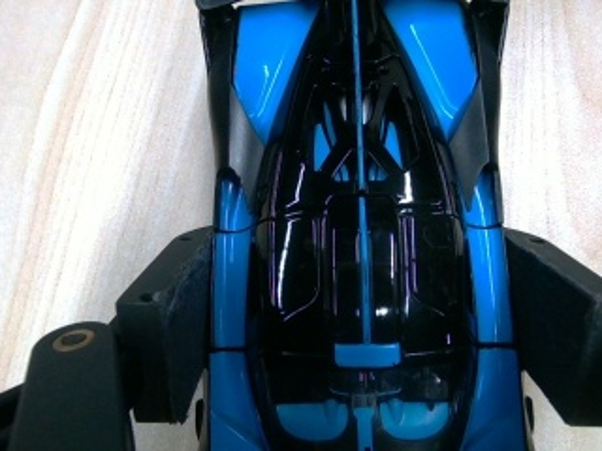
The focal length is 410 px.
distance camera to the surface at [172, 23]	0.13 m
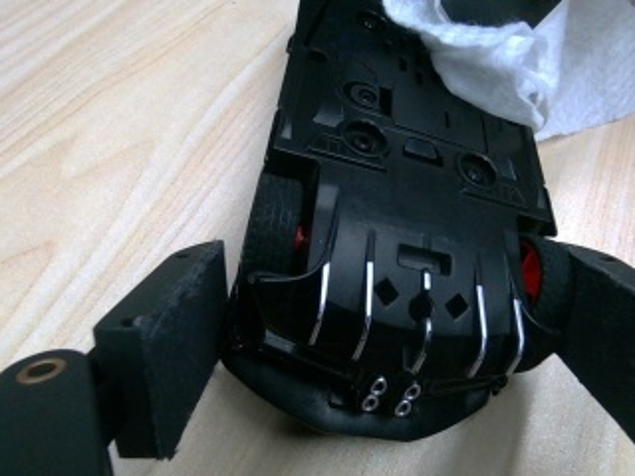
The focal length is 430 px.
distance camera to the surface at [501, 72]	0.10 m
